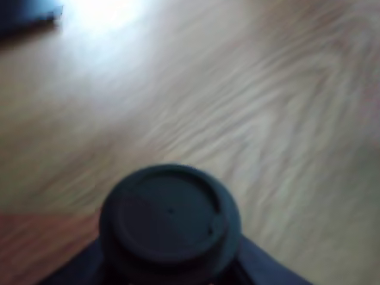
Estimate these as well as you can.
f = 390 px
Planning a pinch grasp on the dark grey coffee capsule at pixel (169, 228): how wide is it (cm)? Answer in JSON.
Answer:
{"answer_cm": 3.0}
What's the camera's distance to the wood-grain table at pixel (236, 85) (cm)? Answer in JSON.
Answer:
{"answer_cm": 22.0}
Please report the distance between the lens and the dark grey coffee capsule at pixel (169, 228). Give it in cm. Answer in JSON.
Answer:
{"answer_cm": 8.7}
